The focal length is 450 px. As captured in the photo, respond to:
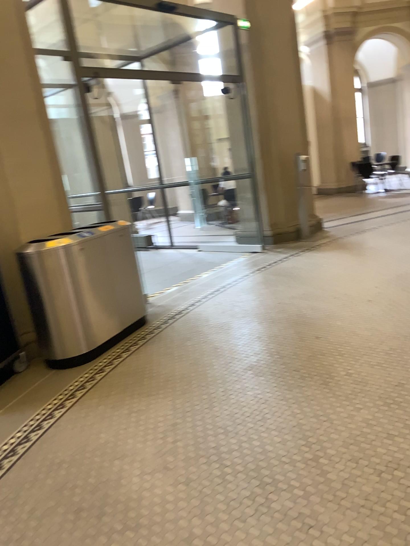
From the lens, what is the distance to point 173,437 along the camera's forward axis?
8.10 feet

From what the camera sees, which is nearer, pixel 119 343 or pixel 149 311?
pixel 119 343

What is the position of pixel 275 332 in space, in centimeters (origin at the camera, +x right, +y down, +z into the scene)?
(57, 50, 368)

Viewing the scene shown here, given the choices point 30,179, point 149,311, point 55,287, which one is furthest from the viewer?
point 149,311

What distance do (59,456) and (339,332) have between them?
2.15m

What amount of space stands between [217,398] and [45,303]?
5.23ft

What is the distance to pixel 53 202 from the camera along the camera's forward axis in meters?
4.21

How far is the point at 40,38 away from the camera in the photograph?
4.24 metres

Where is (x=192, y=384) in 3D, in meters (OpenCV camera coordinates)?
(-0.09, 0.75, 3.04)

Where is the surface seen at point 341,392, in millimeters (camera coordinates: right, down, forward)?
(793, 708, 2648)

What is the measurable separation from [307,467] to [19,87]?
3.68 meters

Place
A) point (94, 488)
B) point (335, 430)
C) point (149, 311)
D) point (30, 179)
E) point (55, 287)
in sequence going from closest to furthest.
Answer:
point (94, 488) → point (335, 430) → point (55, 287) → point (30, 179) → point (149, 311)

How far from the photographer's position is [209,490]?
2029 mm

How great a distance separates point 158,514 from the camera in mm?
1938

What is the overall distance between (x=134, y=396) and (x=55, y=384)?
2.47 ft

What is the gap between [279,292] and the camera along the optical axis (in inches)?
184

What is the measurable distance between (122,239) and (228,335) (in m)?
1.28

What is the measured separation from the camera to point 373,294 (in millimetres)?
4125

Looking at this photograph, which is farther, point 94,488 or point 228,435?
point 228,435

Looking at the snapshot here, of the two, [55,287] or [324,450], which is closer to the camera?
[324,450]

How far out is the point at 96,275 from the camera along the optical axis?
151 inches

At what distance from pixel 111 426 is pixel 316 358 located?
143 centimetres

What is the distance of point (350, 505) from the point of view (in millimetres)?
1826
